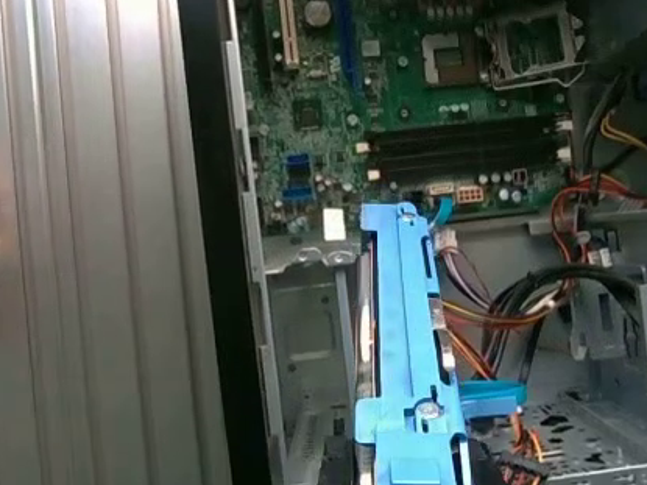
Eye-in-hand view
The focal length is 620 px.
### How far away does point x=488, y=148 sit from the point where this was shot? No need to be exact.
About 45 centimeters.

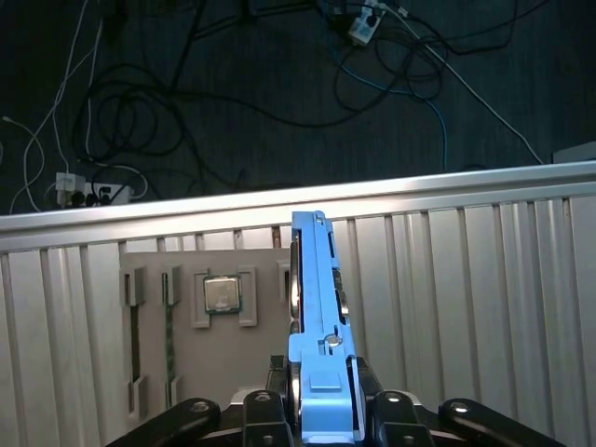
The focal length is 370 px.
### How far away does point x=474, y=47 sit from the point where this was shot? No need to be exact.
About 125 centimeters.

